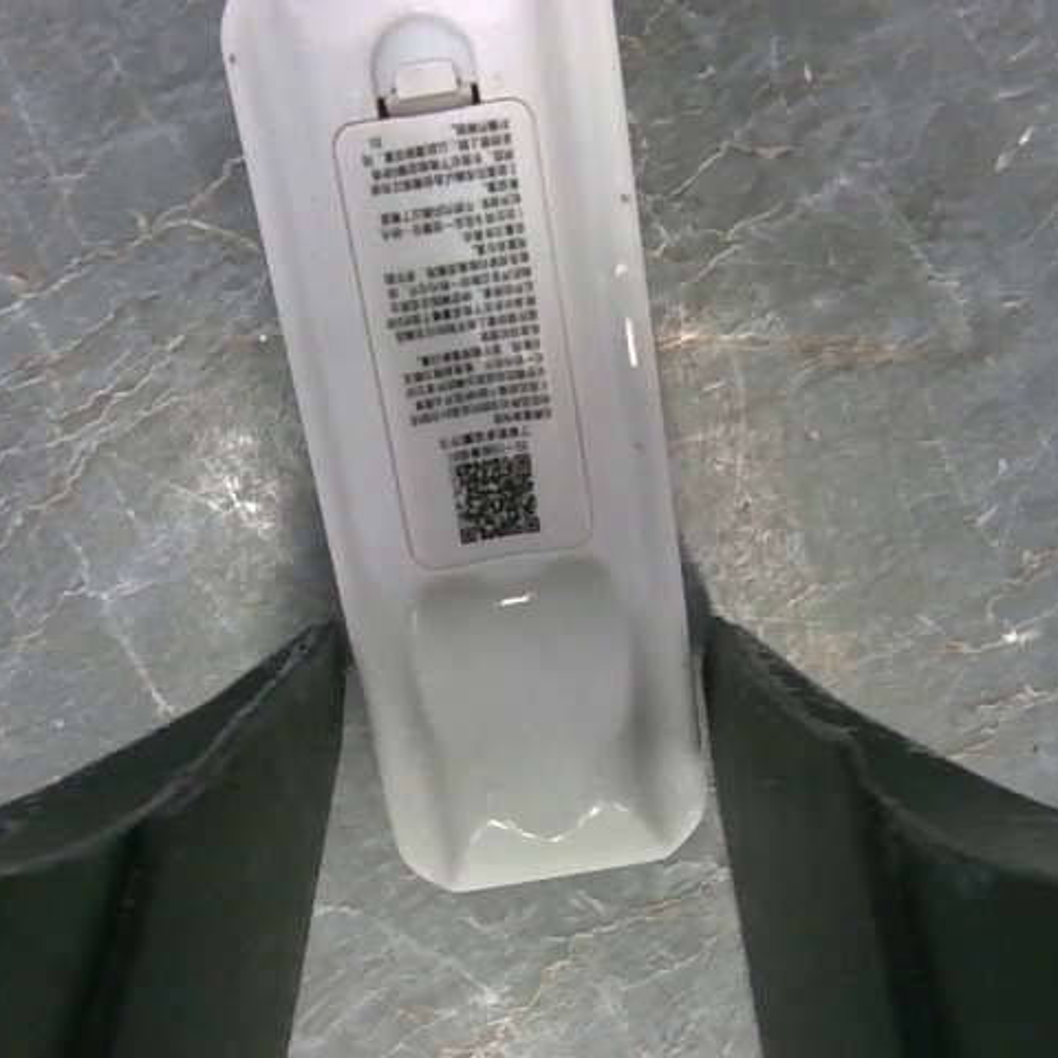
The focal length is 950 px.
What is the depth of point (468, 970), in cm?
16.9
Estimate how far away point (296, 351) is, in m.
0.121
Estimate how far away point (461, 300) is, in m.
0.118
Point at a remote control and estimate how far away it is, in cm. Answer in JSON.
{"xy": [503, 397], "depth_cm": 12.2}
